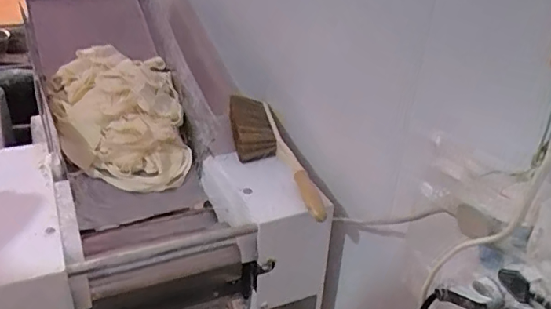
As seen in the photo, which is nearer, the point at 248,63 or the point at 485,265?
the point at 485,265

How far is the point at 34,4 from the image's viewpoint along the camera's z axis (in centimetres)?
113.2

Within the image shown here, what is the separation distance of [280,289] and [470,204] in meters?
0.450

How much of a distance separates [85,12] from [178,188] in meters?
0.567

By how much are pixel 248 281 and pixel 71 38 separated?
25.68 inches

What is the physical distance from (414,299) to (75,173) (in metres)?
0.599

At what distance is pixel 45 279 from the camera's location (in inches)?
24.83

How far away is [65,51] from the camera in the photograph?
1036 millimetres

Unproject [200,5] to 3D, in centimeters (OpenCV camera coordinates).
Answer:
(-18.1, -36.1, 122.0)

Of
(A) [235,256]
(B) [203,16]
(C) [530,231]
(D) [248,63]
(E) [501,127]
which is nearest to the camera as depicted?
(C) [530,231]

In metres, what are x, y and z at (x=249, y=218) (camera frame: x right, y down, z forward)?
(-0.038, 0.096, 0.762)

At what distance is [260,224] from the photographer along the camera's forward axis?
0.750m

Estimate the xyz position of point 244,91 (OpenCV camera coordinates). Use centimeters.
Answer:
(-6.8, -13.8, 110.3)

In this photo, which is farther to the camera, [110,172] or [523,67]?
[110,172]

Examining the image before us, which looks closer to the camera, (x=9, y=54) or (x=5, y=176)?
(x=5, y=176)

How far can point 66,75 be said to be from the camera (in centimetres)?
98.8

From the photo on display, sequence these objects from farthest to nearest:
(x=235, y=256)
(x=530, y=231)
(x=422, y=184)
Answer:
(x=235, y=256), (x=422, y=184), (x=530, y=231)

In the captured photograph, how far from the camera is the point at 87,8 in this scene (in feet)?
3.994

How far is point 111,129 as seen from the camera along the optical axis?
0.903 metres

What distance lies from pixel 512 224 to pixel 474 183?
0.179ft

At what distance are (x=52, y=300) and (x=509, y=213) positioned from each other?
0.534 meters

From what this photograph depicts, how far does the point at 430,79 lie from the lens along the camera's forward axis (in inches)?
26.00

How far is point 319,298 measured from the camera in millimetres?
907
